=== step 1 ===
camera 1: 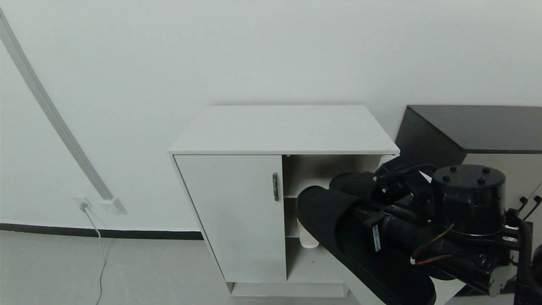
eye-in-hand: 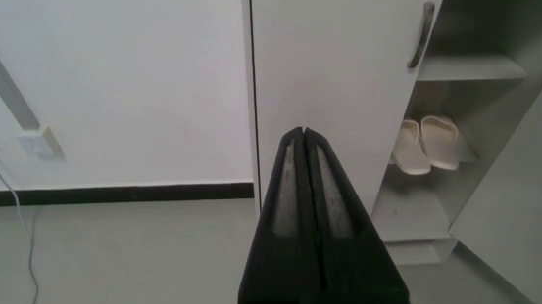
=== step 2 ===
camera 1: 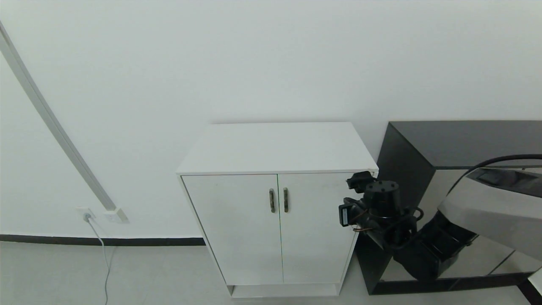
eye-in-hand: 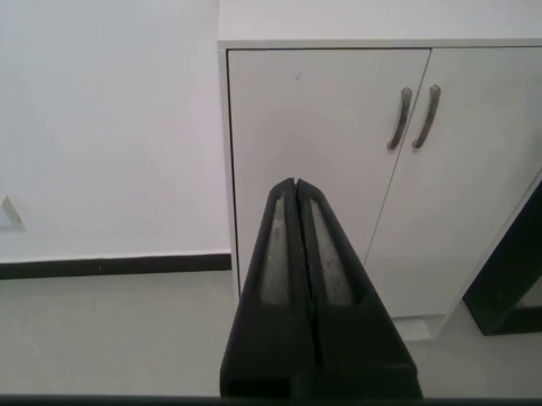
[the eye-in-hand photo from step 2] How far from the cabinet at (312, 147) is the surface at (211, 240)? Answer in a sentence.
As the crow flies, the surface at (211, 240) to the cabinet at (312, 147) is 59.4 cm.
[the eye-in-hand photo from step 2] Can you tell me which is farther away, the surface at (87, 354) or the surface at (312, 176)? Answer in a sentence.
Between the surface at (312, 176) and the surface at (87, 354), the one that lies farther from the camera is the surface at (87, 354).
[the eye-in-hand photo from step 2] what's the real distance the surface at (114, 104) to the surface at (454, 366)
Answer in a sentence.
The surface at (114, 104) and the surface at (454, 366) are 101.6 cm apart.
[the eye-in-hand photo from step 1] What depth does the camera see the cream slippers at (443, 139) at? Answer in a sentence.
The cream slippers at (443, 139) appear at a camera distance of 72.3 cm.
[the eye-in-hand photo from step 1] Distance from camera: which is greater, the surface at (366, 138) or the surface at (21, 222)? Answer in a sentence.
Measured from the camera, the farther of the surface at (366, 138) and the surface at (21, 222) is the surface at (21, 222).
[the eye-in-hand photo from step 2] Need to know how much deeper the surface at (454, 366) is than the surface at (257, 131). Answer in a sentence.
Relative to the camera, the surface at (454, 366) is deeper than the surface at (257, 131) by 46.3 cm.
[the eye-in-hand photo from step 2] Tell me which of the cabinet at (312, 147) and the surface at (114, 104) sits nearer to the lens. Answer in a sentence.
In the depth comparison of the cabinet at (312, 147) and the surface at (114, 104), the closer one is the cabinet at (312, 147).
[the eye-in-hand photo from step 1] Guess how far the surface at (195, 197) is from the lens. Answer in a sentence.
Measured from the camera, the surface at (195, 197) is 103.7 cm away.
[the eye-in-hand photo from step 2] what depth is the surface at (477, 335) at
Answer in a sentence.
Seen from the camera, the surface at (477, 335) lies at a depth of 101.4 cm.
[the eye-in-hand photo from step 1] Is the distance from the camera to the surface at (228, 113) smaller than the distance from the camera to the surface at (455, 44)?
no
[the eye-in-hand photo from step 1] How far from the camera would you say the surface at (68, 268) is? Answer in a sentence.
The image puts the surface at (68, 268) at a depth of 89.5 cm.
